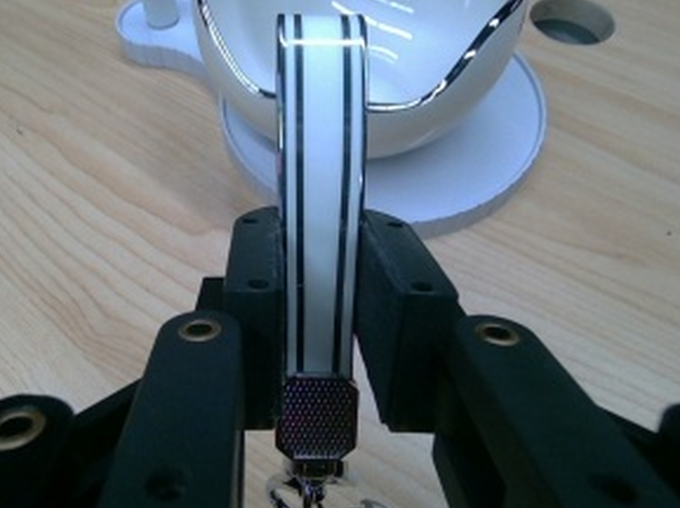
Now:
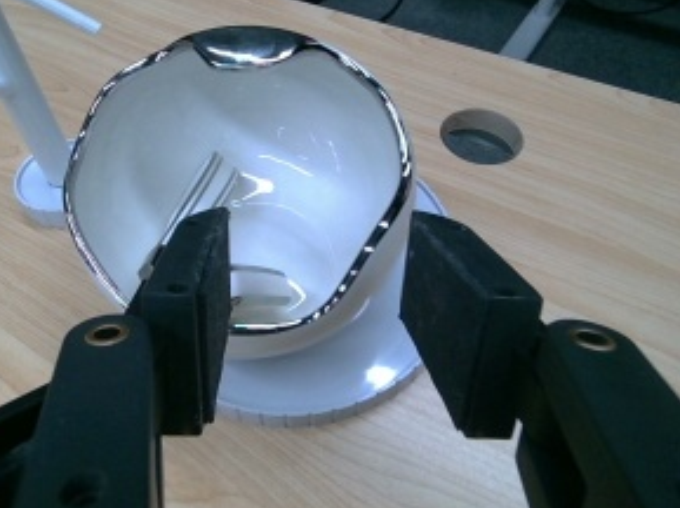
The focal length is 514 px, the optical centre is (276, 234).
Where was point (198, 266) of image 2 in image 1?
on the gripper
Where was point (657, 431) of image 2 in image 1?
on the gripper
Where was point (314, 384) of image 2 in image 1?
[399, 201]
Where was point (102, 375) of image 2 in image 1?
on the gripper
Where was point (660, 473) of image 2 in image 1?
on the gripper
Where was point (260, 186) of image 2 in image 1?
hidden
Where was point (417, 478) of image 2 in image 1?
[490, 292]
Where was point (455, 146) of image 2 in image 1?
[543, 31]
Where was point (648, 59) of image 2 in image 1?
out of view
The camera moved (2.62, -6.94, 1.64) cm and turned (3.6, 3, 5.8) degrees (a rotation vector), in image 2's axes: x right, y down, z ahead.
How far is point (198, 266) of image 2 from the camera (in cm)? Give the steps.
In image 1: it moves with the camera, so can't triangulate
Depth ≈ 8.3 cm
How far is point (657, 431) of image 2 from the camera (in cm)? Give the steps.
In image 1: it moves with the camera, so can't triangulate
Depth ≈ 5.4 cm
